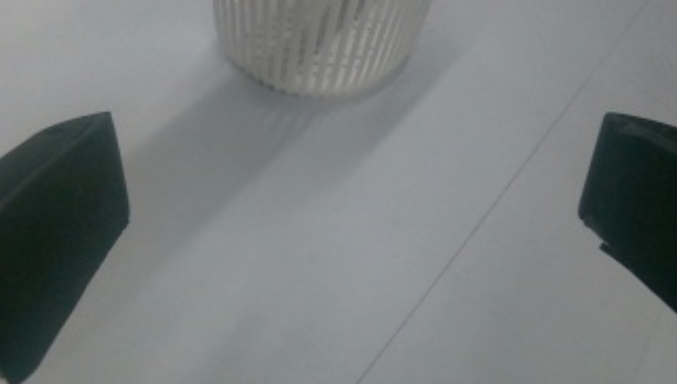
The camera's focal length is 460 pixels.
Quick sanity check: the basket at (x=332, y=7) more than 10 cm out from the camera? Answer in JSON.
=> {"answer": true}
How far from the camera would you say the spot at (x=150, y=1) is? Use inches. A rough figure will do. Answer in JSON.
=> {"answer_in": 10}
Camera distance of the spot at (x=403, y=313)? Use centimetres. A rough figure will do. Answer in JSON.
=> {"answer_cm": 20}
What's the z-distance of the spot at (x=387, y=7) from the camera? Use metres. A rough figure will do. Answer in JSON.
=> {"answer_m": 0.20}
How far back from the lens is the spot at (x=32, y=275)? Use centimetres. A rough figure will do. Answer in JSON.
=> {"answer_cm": 6}
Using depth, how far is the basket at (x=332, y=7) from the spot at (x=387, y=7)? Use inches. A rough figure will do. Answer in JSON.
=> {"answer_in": 1}
